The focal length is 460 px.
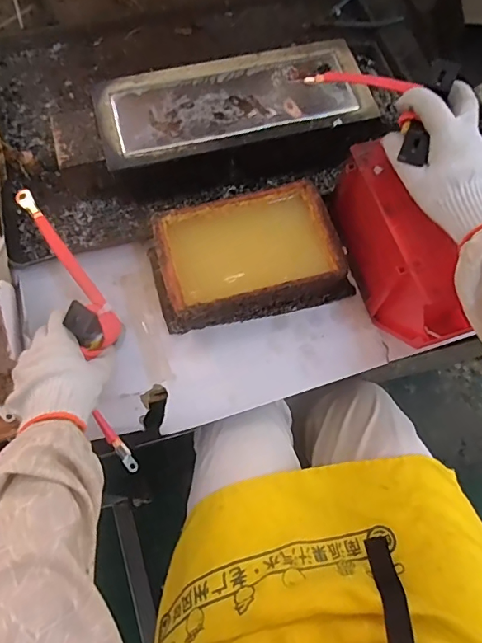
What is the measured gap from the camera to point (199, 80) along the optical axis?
1.946 ft

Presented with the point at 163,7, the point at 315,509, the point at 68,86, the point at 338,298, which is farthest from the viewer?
the point at 163,7

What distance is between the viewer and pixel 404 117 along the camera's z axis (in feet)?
1.502

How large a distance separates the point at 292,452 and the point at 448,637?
23.2cm

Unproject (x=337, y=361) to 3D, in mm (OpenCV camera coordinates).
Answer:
(113, 47, 544)

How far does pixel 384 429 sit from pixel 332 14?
25.88 inches

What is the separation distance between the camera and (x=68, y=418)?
39.2 cm

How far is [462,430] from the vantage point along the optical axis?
4.338ft

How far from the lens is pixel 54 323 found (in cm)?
48.1

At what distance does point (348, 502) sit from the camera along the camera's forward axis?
51.8cm

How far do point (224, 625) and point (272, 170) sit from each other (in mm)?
525

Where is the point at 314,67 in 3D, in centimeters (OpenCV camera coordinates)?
(9.6, -33.6, 61.3)

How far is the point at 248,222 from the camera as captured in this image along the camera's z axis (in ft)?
1.845

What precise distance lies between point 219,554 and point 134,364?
22.4cm

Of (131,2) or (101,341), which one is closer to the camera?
(101,341)

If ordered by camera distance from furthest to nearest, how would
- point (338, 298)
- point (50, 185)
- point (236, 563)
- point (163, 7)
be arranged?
point (163, 7)
point (50, 185)
point (338, 298)
point (236, 563)

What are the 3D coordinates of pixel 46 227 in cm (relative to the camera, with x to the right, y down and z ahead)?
(-22.0, -10.6, 52.6)

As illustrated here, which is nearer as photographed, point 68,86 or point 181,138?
point 181,138

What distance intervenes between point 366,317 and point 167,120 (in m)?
0.341

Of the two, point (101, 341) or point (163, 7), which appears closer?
point (101, 341)

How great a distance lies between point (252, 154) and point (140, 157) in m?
0.138

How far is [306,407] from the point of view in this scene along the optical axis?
0.683m

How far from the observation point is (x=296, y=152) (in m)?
0.600
